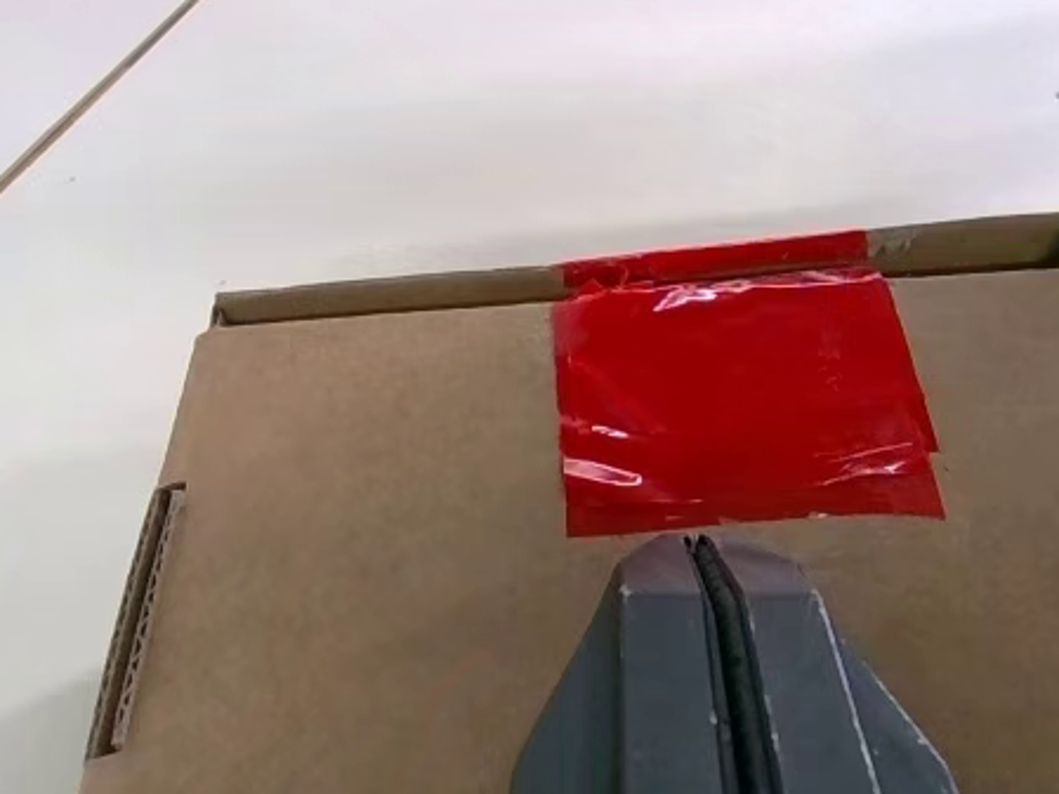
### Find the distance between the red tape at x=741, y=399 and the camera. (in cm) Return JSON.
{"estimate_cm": 12.0}

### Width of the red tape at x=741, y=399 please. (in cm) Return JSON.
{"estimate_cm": 4.7}

